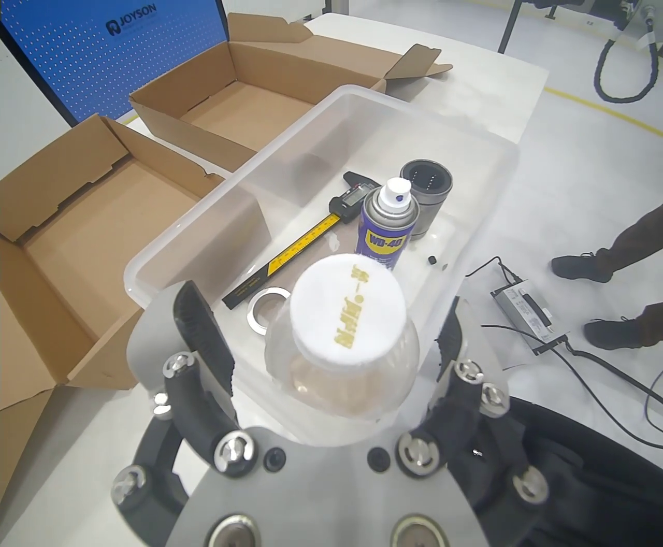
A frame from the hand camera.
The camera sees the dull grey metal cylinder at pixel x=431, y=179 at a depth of 9.6 inches.
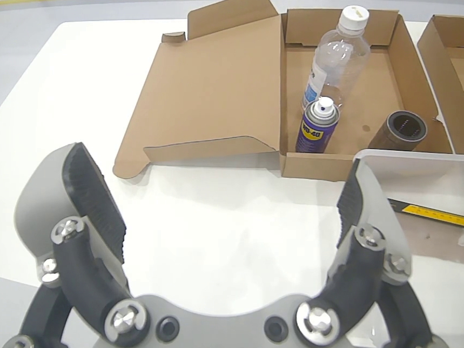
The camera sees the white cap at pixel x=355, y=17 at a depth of 11.0 inches.
